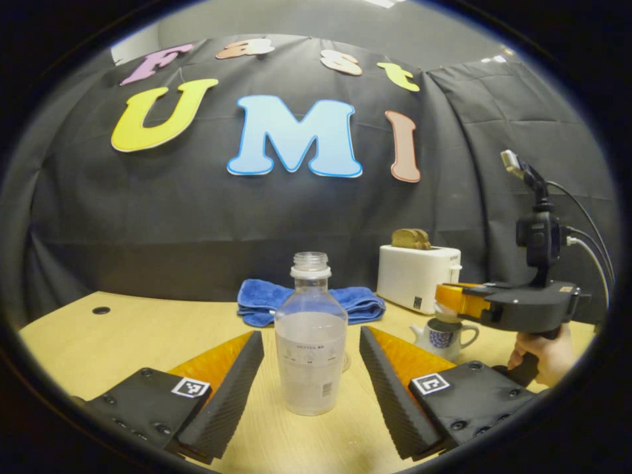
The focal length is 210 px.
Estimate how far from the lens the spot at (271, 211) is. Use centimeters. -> 52.2 centimetres.
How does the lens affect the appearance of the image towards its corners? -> The image is a wide, distorted fisheye view that darkens to black at the corners.
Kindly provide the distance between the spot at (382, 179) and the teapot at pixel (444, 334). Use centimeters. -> Roughly 51.4 centimetres in a straight line.
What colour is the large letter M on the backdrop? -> The large letter M is blue.
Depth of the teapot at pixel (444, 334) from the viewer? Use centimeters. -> 22.5 centimetres.
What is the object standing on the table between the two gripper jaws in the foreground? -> It is a clear bottle without a cap.
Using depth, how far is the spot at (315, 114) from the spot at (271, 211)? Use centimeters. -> Straight line: 36.3 centimetres.
